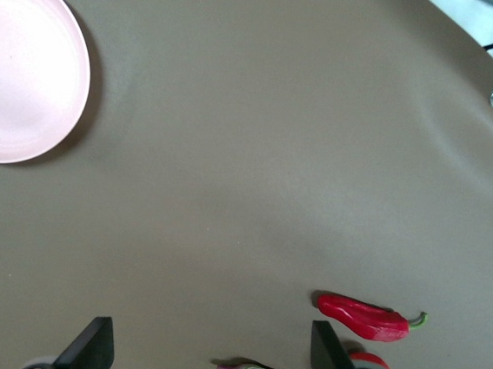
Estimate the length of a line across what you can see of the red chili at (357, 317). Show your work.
Real size ≈ 13.0 cm
Edges: (320, 310), (410, 329)
Size in the image = √((410 − 320)² + (329 − 310)²) = 92 px
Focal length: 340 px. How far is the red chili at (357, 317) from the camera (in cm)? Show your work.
Distance from the camera = focal length × real size / size in the image = 340 × 13.0 / 92 = 48.0 cm
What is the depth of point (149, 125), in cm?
38.8
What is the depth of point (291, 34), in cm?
38.6
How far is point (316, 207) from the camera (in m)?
0.437
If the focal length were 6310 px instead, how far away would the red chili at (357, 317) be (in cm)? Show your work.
Distance from the camera = focal length × real size / size in the image = 6310 × 13.0 / 92 = 891.6 cm
